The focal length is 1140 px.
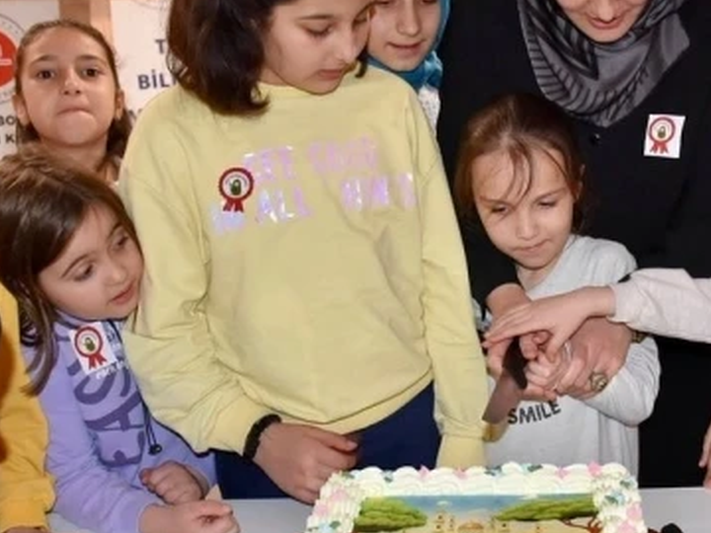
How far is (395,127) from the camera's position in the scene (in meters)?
1.88

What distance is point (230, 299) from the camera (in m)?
1.85

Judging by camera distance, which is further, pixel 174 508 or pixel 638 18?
pixel 638 18

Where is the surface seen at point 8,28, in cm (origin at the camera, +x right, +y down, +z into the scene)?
(-101, -70, 349)

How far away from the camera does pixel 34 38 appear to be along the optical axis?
113 inches

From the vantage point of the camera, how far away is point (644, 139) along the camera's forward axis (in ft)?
6.64

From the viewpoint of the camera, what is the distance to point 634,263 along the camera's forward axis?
206 cm

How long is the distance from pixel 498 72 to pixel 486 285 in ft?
1.30

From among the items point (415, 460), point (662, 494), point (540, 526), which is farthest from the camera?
point (415, 460)

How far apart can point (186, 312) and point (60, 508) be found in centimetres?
35

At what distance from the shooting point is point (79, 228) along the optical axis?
6.09 feet

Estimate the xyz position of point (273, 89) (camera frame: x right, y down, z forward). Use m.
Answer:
(-0.13, -0.28, 1.85)

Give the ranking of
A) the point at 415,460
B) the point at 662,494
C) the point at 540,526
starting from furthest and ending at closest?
the point at 415,460 > the point at 662,494 > the point at 540,526

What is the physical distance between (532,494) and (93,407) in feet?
2.56

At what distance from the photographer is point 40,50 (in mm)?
2827

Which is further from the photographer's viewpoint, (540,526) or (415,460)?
(415,460)

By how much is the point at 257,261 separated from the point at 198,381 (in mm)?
210

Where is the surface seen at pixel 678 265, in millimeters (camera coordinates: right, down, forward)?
(583, -2, 2006)

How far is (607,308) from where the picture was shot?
1.82 m

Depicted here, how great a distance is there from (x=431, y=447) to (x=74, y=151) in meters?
1.25

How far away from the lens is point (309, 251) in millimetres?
1830

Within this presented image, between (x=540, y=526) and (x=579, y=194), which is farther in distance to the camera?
(x=579, y=194)

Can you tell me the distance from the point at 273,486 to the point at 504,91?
823mm
